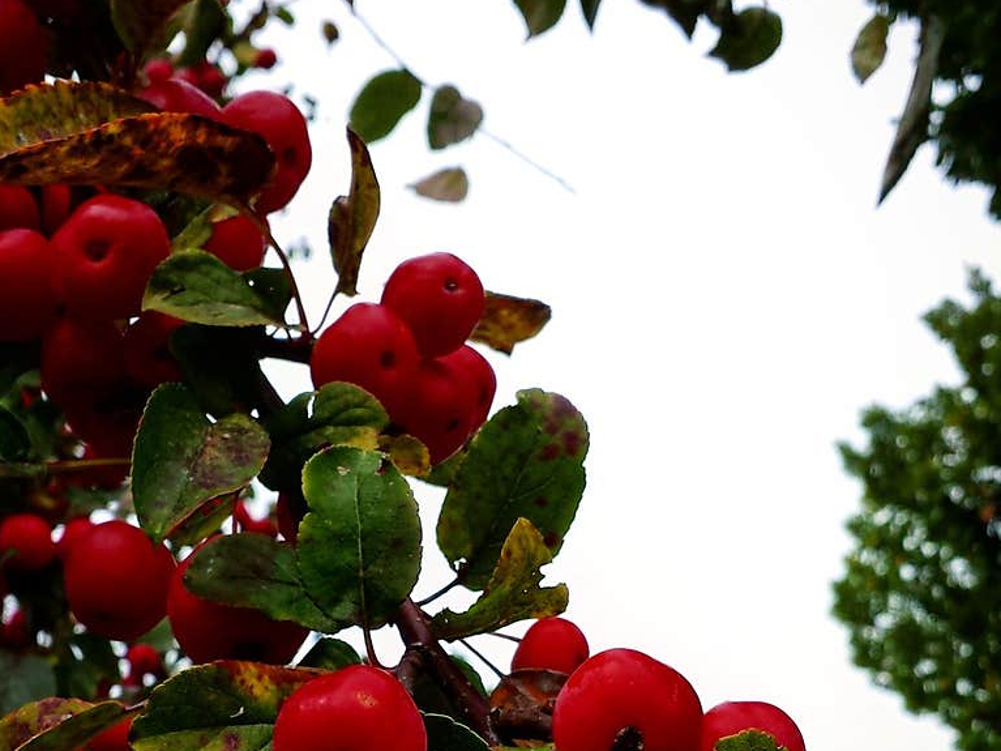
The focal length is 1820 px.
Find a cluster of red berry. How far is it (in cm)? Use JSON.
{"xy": [416, 351], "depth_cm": 28.1}
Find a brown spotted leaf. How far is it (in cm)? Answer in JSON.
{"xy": [95, 146], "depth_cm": 25.3}
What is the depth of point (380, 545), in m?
0.239
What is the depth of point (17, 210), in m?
0.307
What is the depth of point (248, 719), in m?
0.234
